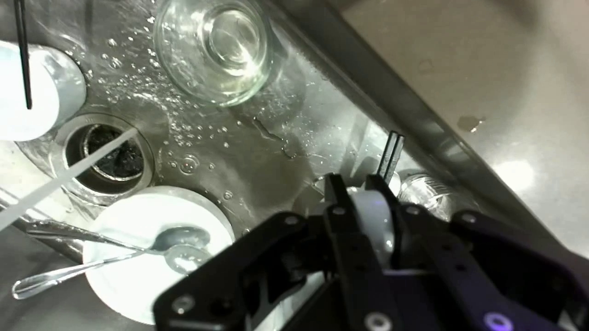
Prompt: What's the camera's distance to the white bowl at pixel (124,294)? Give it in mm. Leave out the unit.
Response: 390

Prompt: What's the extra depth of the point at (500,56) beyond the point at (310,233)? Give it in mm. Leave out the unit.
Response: 65

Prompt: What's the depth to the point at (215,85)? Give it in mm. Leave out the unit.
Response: 289

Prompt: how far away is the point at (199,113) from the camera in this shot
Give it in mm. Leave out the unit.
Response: 384

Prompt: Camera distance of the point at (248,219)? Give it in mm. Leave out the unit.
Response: 434

